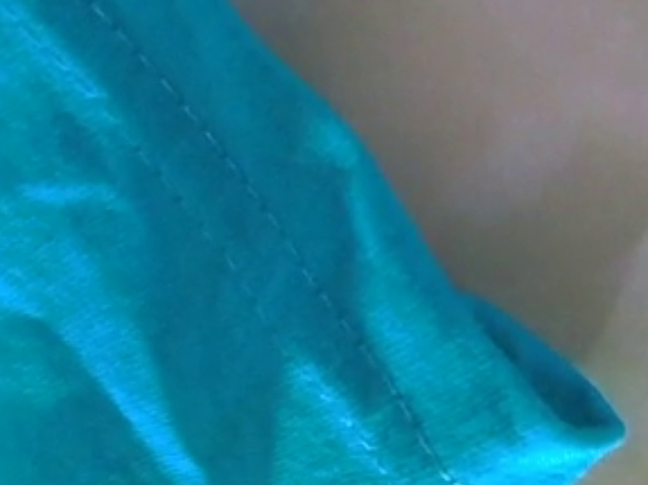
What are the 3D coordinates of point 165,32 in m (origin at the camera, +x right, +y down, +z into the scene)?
(-0.014, -0.019, 0.081)

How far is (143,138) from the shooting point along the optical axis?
8.4 centimetres

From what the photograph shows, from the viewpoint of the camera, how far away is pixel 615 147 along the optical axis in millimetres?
77

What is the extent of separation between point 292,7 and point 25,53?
0.025m

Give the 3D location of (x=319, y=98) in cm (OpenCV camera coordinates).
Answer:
(0.0, -1.3, 8.1)

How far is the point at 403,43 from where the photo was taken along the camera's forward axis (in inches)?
3.09

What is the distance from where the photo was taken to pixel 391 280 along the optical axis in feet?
0.268

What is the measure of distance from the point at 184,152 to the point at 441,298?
1.08 inches

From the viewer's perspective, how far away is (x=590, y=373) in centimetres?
8.5

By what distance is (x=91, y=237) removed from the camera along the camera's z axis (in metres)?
0.088

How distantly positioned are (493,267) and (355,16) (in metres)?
0.027

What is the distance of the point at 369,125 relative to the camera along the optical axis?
0.081 meters

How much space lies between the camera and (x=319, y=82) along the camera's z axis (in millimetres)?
81

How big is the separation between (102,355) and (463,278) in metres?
0.037

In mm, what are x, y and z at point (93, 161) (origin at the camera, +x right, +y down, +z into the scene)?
(-21, -8, 86)

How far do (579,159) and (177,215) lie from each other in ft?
0.125

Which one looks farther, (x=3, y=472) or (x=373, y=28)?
(x=3, y=472)

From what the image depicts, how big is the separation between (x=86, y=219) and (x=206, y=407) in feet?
0.072

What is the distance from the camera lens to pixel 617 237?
0.080 meters
